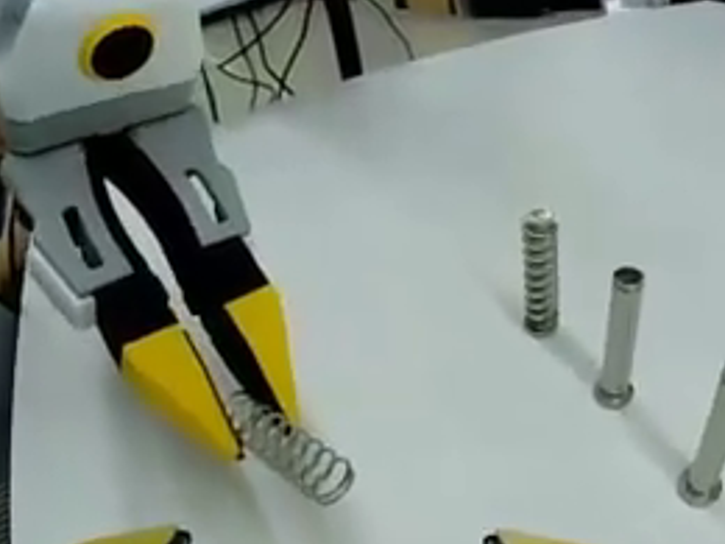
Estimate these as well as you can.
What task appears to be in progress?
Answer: Placing springs onto metal pins
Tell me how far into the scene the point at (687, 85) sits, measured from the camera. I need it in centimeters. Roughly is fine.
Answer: 52
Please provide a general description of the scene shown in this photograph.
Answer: A robotic gripper with yellow-tipped black fingers holds a loose metal coil over a white tabletop. To the right, several slender metal pins stand upright, one of which has a coil fitted around it. Dark cables are visible in the background beyond the edge of the table.
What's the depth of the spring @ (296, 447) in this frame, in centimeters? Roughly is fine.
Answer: 17
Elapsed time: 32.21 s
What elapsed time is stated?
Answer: 32.21 s
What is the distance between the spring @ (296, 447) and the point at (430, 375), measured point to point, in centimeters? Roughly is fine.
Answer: 10
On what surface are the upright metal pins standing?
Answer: The upright metal pins are standing on a white tabletop.
